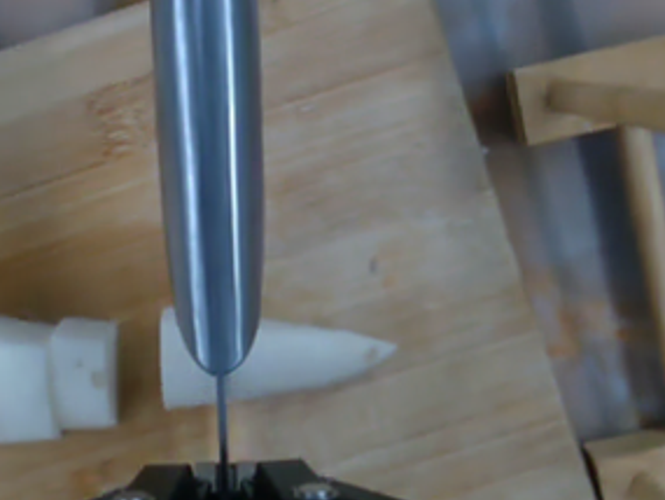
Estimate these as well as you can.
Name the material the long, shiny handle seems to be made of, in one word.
Metal
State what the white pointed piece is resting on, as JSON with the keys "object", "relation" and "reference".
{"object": "white pointed piece", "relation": "on", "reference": "wooden board"}
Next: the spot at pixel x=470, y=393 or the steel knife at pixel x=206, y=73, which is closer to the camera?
The steel knife at pixel x=206, y=73.
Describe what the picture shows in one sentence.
A shiny metal knife is seen from above over a wooden board with white, radish-like pieces on it, with part of a wooden frame off to the right.
